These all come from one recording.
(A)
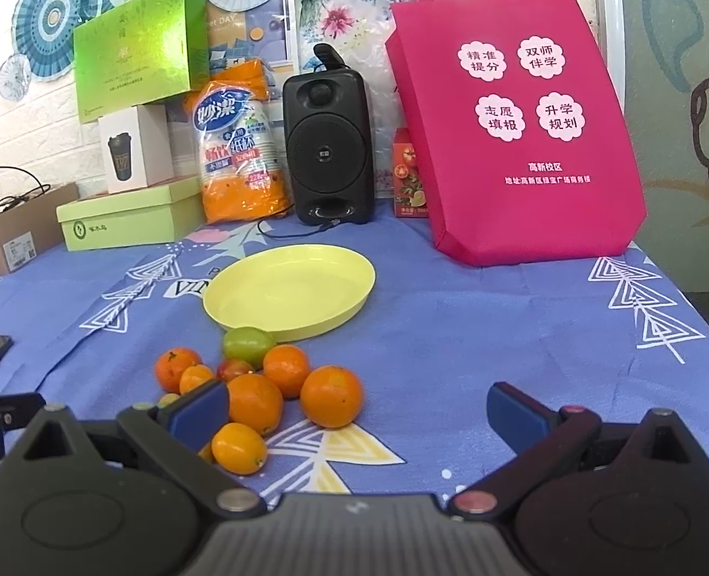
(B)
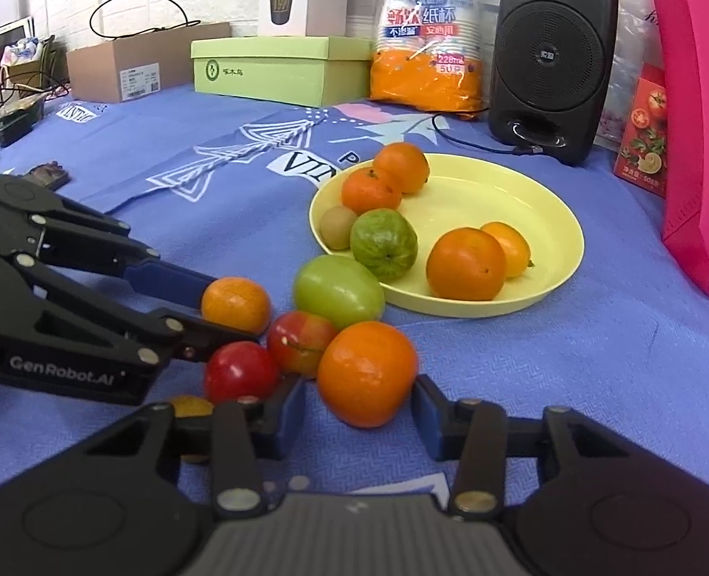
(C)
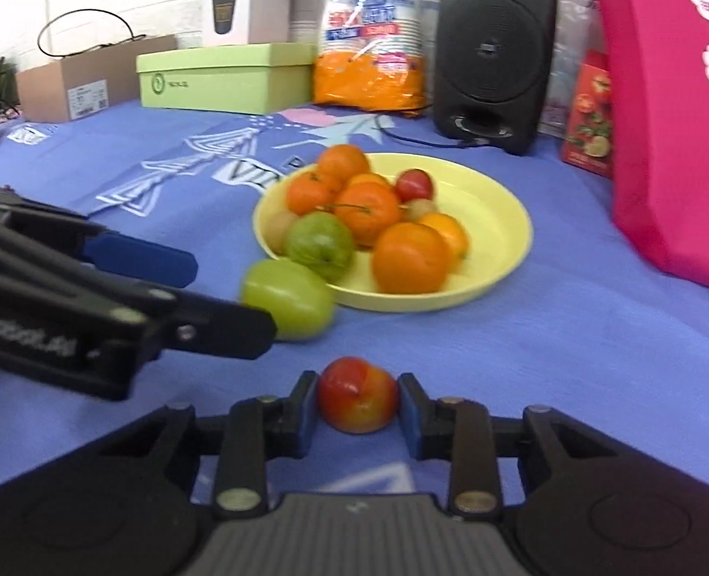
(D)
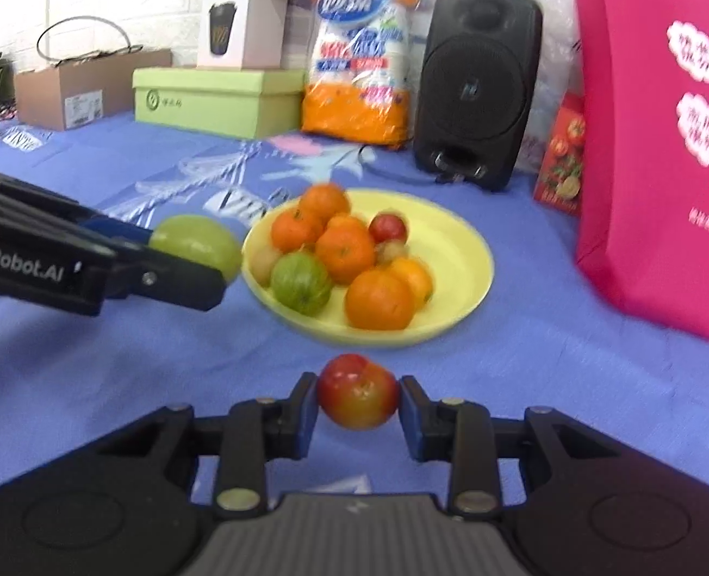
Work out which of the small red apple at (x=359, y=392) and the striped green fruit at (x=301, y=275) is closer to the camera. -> small red apple
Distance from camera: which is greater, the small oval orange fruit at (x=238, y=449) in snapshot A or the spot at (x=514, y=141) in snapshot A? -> spot at (x=514, y=141) in snapshot A
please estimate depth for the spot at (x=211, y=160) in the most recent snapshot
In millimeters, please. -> 422
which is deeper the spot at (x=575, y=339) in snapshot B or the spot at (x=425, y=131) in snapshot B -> spot at (x=425, y=131) in snapshot B
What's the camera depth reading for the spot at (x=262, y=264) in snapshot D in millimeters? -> 266
